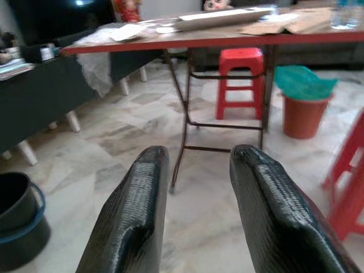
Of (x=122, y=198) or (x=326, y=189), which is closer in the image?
(x=122, y=198)

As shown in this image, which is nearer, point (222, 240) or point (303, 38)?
point (303, 38)

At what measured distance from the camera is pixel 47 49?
1376 millimetres

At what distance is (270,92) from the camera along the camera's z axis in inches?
40.57

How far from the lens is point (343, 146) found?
36.48 inches

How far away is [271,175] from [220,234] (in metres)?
0.936

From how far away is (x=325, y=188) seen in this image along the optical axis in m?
1.039

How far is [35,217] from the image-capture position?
0.893 meters

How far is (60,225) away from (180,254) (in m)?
0.566

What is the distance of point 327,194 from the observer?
1.009 meters

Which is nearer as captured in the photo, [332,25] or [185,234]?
[332,25]

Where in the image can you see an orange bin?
(304, 99)

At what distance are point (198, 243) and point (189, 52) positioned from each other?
85.3 centimetres

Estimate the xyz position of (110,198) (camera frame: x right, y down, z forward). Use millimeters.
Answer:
(-21, 18, 66)

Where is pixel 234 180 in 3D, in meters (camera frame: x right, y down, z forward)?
(0.022, 0.019, 0.100)

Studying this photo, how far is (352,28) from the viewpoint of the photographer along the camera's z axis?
52.0cm

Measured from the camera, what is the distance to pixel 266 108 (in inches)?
41.76

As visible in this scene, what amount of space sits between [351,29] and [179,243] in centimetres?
86.0
